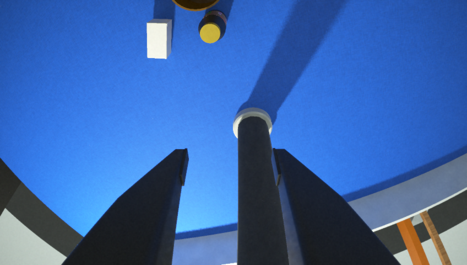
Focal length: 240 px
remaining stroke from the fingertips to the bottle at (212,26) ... 27.3 cm
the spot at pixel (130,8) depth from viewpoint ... 39.5 cm
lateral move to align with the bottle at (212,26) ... left 2.5 cm
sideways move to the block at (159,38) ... left 12.8 cm
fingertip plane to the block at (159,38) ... 34.2 cm
